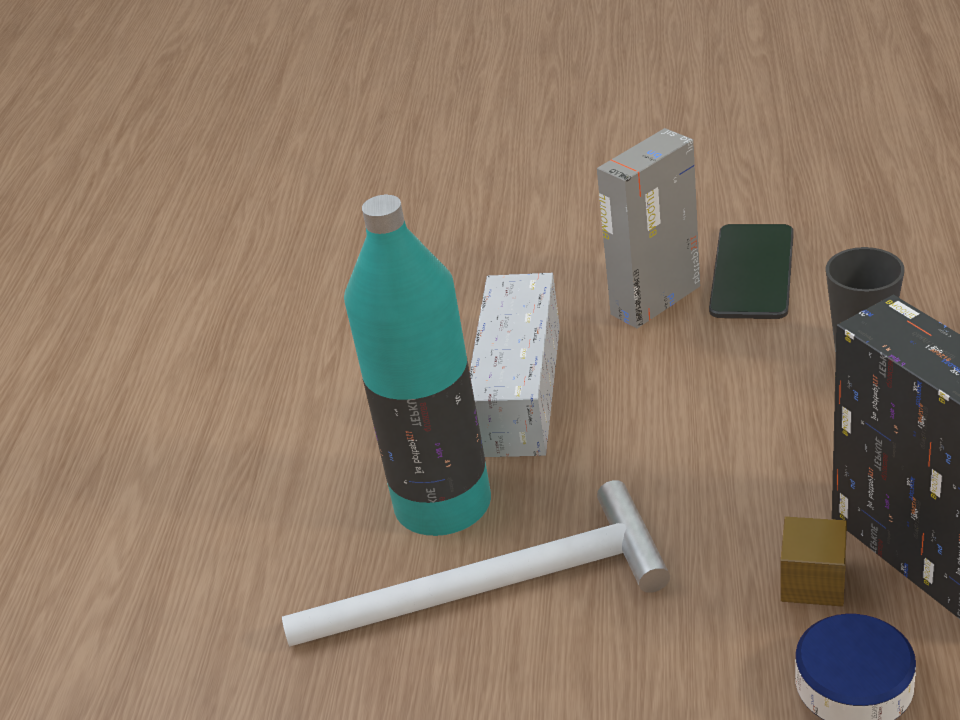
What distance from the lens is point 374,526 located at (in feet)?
4.131

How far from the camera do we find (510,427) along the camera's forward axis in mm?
1284

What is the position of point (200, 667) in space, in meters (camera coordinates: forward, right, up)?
(1.157, -0.227, -0.249)

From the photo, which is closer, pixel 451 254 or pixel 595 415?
pixel 595 415

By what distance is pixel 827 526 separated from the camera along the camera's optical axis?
112.1 cm

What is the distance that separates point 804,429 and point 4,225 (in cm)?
102.9

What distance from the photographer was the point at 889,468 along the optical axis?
1088 mm

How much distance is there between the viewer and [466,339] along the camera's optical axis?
1.456 meters

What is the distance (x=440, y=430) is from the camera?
1.169 meters

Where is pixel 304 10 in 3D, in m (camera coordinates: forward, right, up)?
(2.157, -0.265, 0.528)

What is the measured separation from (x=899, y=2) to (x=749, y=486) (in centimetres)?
95.9

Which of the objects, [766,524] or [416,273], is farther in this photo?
[766,524]

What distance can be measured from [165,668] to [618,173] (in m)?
0.600

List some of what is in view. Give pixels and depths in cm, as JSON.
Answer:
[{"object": "box", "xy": [650, 226], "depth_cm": 137.8}, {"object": "can", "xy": [855, 669], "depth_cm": 102.6}]

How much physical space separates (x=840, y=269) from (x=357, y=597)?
0.543m

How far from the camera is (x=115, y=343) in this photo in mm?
1534

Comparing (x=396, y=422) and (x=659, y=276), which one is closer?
(x=396, y=422)

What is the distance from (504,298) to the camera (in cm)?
138.5
